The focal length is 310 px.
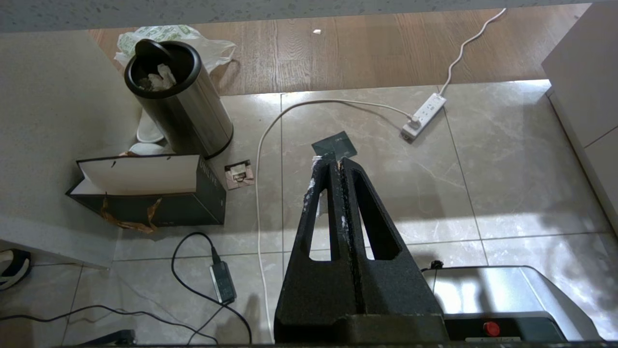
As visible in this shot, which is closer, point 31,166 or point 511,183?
point 31,166

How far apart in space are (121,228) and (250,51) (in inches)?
34.14

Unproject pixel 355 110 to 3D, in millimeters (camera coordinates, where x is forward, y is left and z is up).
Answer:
(1188, -190, 240)

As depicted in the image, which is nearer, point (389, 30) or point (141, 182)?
point (141, 182)

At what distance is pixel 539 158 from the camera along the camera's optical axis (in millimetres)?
1064

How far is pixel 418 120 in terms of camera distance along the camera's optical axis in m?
1.113

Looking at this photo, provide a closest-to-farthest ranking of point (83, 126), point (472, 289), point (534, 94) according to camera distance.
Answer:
1. point (472, 289)
2. point (83, 126)
3. point (534, 94)

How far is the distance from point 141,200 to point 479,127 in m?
1.140

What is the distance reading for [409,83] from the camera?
48.72 inches

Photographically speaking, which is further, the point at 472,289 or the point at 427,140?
the point at 427,140

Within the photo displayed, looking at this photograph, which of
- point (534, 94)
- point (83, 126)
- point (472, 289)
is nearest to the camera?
point (472, 289)

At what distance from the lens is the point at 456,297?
0.655 meters

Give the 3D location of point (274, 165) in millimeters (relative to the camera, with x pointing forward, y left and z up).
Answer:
(1102, 108, 30)

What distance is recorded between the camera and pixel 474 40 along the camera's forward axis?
4.362 feet

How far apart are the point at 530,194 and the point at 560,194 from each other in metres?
0.097

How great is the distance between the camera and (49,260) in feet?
3.332

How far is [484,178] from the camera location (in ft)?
3.427

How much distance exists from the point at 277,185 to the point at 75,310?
0.726m

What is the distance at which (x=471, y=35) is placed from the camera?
1345 millimetres

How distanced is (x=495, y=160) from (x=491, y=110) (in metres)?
0.215

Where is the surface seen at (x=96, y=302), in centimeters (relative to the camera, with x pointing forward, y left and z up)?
(93.9, 63.8, -39.6)

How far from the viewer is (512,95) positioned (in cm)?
119.0

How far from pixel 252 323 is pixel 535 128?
1180 millimetres
